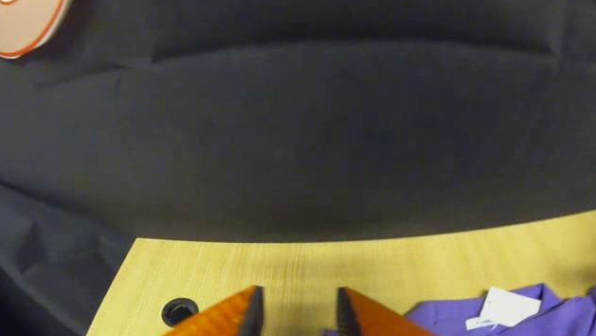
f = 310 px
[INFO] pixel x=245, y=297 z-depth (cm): 13.4
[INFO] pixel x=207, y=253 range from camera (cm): 43.4
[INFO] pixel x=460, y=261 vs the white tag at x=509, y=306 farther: pixel x=460, y=261
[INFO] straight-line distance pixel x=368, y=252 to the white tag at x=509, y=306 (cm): 22.0
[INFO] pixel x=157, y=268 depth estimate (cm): 41.5
